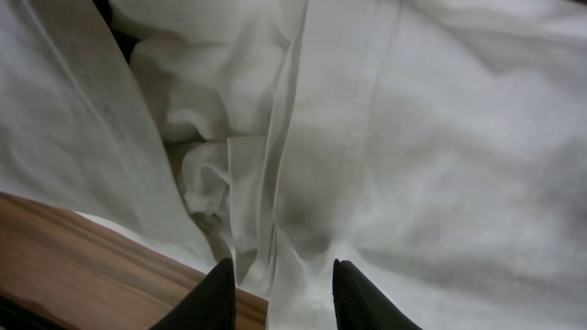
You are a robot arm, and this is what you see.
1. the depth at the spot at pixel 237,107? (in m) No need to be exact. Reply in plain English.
Relative to the camera, the spot at pixel 237,107 sits at a depth of 0.12 m.
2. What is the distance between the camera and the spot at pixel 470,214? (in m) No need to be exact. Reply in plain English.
The camera is separated from the spot at pixel 470,214 by 0.11 m.
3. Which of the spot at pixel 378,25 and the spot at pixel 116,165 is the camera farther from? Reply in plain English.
As for the spot at pixel 378,25 and the spot at pixel 116,165, the farther away is the spot at pixel 116,165.
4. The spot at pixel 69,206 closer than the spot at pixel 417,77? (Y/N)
N
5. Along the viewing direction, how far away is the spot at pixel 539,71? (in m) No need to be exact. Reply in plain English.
From the look of it, the spot at pixel 539,71 is 0.09 m from the camera.
